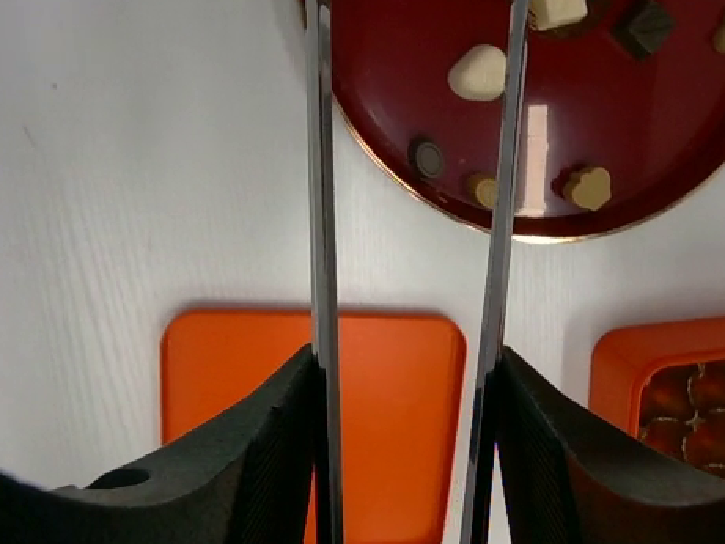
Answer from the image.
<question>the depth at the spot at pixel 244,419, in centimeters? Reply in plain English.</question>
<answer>From the lens, the spot at pixel 244,419 is about 10 cm away.</answer>
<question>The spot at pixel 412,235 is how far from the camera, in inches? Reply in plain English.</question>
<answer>The spot at pixel 412,235 appears at a camera distance of 15 in.</answer>
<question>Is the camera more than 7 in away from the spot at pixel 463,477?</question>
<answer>Yes</answer>
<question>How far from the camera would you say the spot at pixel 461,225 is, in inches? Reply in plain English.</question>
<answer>From where the picture was taken, the spot at pixel 461,225 is about 15 in away.</answer>
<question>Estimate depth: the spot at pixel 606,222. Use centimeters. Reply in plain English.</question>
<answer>Measured from the camera, the spot at pixel 606,222 is 37 cm away.</answer>
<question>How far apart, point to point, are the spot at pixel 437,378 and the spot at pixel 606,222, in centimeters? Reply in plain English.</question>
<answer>The Euclidean distance from the spot at pixel 437,378 to the spot at pixel 606,222 measures 15 cm.</answer>
